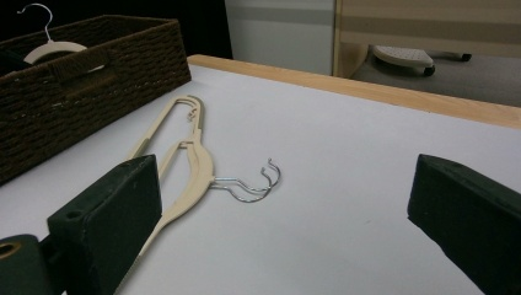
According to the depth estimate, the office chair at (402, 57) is one hundred sixty-eight centimetres from the camera.
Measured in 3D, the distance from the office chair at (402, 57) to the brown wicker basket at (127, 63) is one hundred seventy-two centimetres.
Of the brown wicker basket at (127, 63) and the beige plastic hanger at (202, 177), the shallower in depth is the beige plastic hanger.
